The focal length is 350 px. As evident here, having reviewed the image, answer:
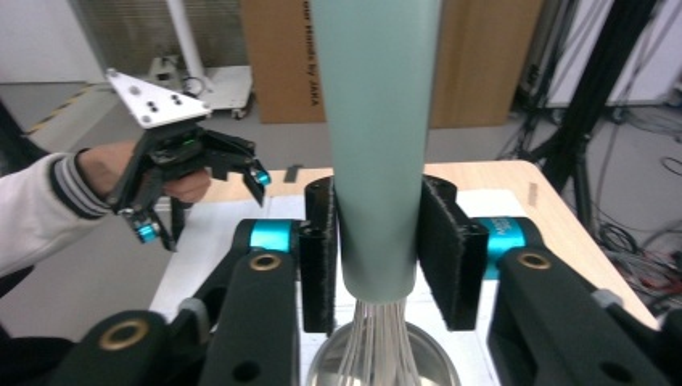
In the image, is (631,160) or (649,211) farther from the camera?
(631,160)

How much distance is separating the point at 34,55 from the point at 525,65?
3360 millimetres

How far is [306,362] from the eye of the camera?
1.162 feet

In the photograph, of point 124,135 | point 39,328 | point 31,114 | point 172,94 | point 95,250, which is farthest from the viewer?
point 31,114

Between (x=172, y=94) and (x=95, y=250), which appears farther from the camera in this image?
(x=95, y=250)

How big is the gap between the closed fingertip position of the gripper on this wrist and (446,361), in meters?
0.300

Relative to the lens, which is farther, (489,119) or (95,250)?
(489,119)

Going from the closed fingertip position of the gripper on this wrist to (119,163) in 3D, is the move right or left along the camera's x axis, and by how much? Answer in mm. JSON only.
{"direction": "left", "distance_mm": 256}

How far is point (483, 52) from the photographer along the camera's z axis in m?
1.797

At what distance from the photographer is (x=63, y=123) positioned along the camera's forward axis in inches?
86.20

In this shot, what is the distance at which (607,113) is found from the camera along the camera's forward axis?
6.733ft

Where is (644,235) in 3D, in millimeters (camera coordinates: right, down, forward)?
(1179, 167, 1347)

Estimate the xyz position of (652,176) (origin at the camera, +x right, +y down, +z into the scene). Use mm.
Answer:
(1454, -77, 1618)

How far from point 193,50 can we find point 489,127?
192.9cm

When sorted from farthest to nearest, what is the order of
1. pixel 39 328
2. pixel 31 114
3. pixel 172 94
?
pixel 31 114 > pixel 39 328 > pixel 172 94

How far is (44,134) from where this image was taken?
2087mm

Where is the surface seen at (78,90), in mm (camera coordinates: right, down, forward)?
(-1949, -756, 2575)

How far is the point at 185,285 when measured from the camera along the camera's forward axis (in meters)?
0.435

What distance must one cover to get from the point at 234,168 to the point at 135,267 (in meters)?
1.209

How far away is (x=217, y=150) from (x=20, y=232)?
271mm

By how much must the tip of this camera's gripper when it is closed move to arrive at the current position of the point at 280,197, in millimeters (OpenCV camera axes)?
(-105, 1, 452)

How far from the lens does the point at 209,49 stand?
2.568m

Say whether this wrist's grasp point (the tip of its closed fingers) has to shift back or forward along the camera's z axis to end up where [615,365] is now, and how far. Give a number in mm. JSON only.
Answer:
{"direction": "back", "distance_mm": 68}

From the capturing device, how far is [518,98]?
2157 mm

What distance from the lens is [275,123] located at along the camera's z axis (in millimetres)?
2163

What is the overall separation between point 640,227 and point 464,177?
4.127 ft

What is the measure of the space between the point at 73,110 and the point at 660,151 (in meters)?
3.473
